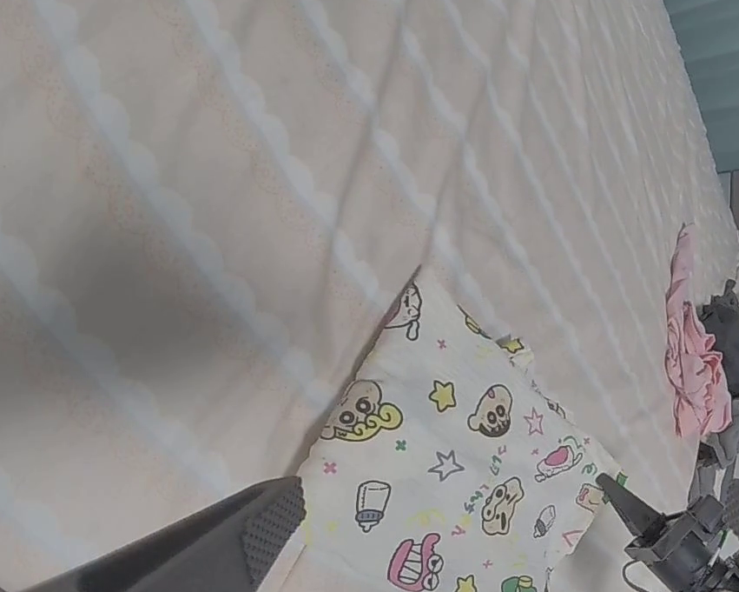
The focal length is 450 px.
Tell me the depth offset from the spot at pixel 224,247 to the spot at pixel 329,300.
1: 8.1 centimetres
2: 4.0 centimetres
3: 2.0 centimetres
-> 2
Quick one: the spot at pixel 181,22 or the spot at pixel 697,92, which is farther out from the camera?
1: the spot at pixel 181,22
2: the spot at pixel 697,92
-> 2
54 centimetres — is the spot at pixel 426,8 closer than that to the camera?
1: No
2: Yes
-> 2
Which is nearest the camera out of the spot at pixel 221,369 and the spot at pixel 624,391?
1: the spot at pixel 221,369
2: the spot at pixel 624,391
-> 1
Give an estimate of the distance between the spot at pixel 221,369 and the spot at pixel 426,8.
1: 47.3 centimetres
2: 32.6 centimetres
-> 2
